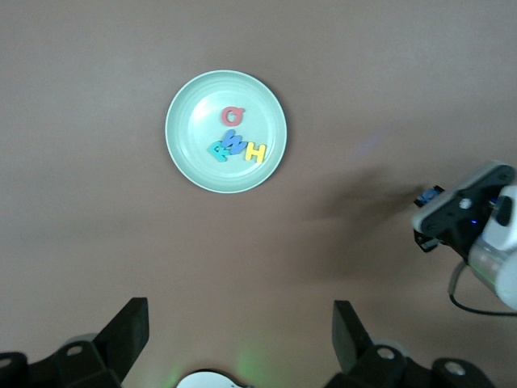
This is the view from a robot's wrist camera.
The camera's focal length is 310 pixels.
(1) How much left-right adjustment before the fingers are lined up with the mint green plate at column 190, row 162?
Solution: 4.5 inches to the left
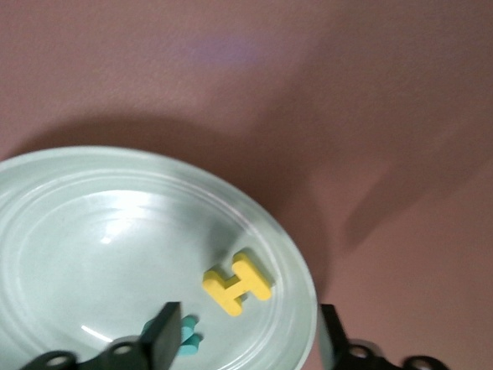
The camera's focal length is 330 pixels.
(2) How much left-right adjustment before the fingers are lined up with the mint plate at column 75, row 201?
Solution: 3.5 inches to the left
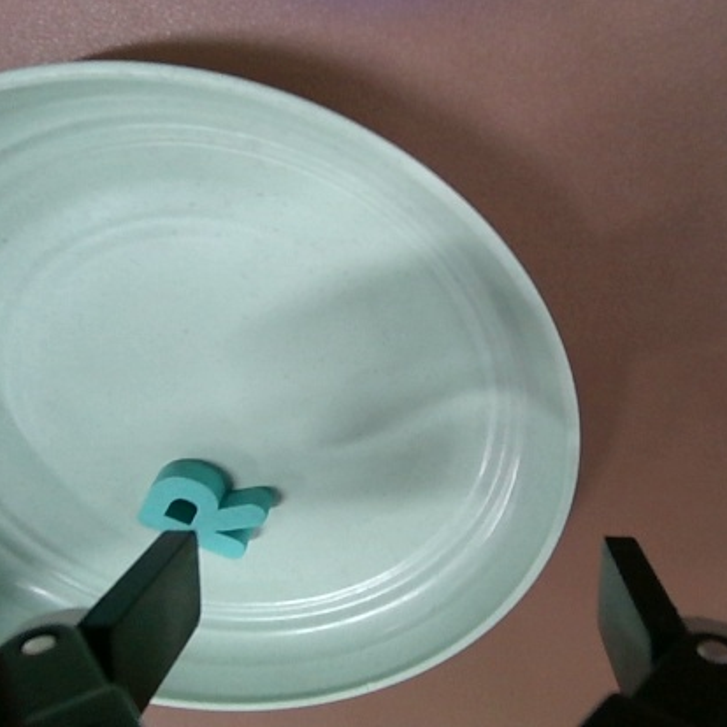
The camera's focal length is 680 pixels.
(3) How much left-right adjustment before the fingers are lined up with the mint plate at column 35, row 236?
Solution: 3.6 inches to the left
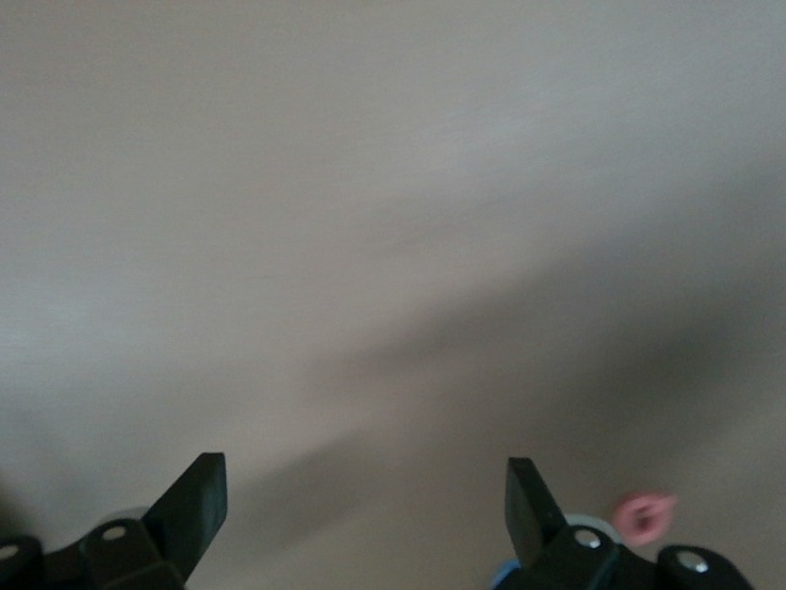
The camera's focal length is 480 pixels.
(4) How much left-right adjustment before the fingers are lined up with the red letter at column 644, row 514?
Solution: 6.7 inches to the right
